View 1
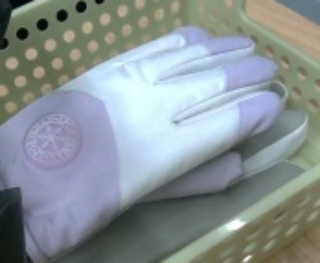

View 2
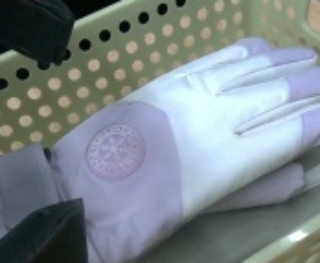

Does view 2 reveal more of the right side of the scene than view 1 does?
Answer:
no
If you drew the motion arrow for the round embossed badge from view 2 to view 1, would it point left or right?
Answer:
left
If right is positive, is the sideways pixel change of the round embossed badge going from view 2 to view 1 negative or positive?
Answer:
negative
